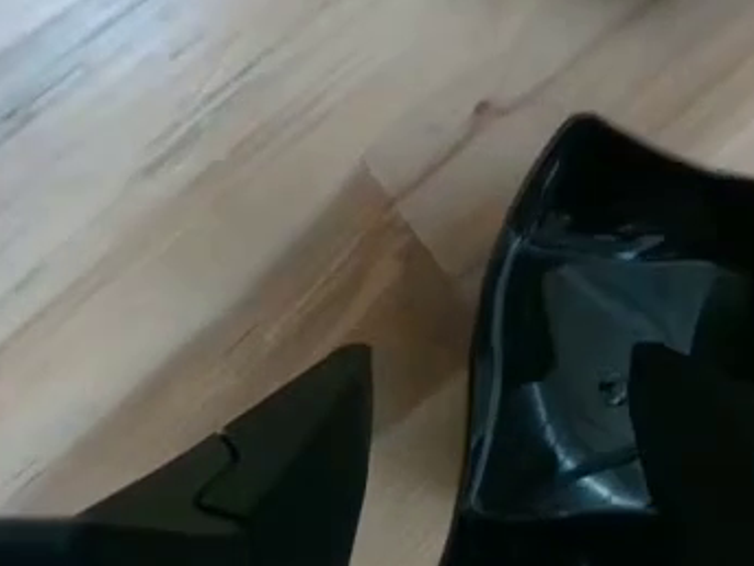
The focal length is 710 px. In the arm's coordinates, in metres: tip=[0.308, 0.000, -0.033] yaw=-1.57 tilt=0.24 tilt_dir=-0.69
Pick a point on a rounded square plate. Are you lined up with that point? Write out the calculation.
Rounded square plate: at (590, 349)
Spot straight below the gripper: (477, 342)
Offset right in the picture ~ 0.018 m
Offset up in the picture ~ 0.000 m
Picture right, in the arm's axes = (cos(yaw), sin(yaw)) = (cos(-1.57), sin(-1.57)) = (0.001, -1.000)
Picture up, in the arm's axes = (-sin(yaw), cos(yaw)) = (1.000, 0.001)
Move = offset right * picture right + offset up * picture up = 0.018 * (0.001, -1.000) + 0.000 * (1.000, 0.001) = (0.000, -0.018) m
Goal = tip + move = (0.308, 0.000) + (0.000, -0.018) = (0.308, -0.018) m
Distance to move = sqrt(0.000**2 + (-0.018)**2) = 0.018 m
Lined up (within 0.02 m)? 0.018 < 0.02, so yes
